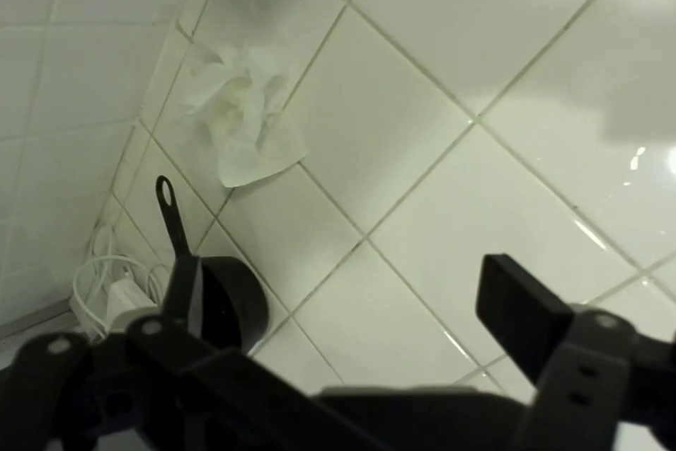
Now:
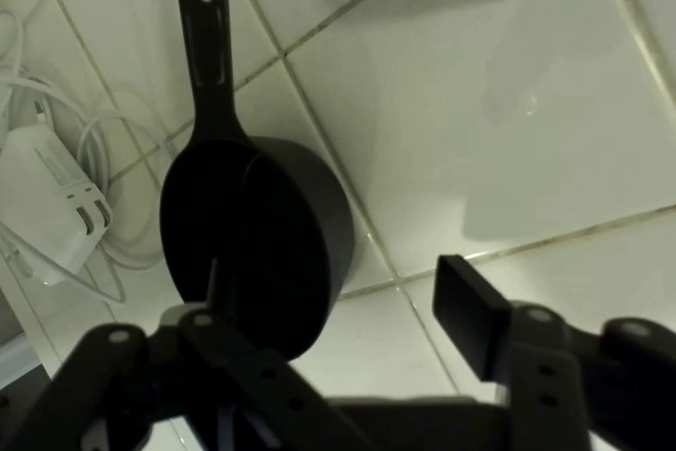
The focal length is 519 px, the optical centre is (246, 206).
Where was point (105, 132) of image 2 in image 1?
[156, 274]
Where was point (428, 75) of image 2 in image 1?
[264, 214]
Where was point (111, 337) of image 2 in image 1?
on the gripper
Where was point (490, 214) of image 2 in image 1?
[306, 269]
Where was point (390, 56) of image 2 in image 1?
[249, 209]
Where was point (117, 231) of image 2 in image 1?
hidden
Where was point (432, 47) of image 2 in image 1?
[261, 203]
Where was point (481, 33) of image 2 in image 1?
[273, 194]
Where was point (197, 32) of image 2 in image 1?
[168, 218]
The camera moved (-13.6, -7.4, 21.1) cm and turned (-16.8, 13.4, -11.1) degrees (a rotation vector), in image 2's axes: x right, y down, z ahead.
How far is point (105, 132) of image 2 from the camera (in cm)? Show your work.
Match in image 1: (156, 274)
Lens distortion: small
Without the rotation = (156, 274) rotated by (16.8, -13.4, 11.1) degrees = (24, 87)
Disparity in x = 24 - 105 = -81 px
Pixels from centre = 24 - 246 = -222 px
Depth = (focal length × move right - pixels from centre × move ahead) / disparity = (519 × (-13.6) - (-222) × 21.1) / (-81) = (-7058.4 - (-4684.2)) / (-81) = -2374.2 / (-81) = 29.3 cm
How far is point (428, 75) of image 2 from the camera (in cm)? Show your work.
Match in image 1: (264, 214)
Lens distortion: small
Without the rotation = (264, 214) rotated by (16.8, -13.4, 11.1) degrees = (153, 48)
Disparity in x = 153 - 428 = -275 px
Pixels from centre = 153 - 246 = -93 px
Depth = (focal length × move right - pixels from centre × move ahead) / disparity = (519 × (-13.6) - (-93) × 21.1) / (-275) = (-7058.4 - (-1962.3)) / (-275) = -5096.1 / (-275) = 18.5 cm
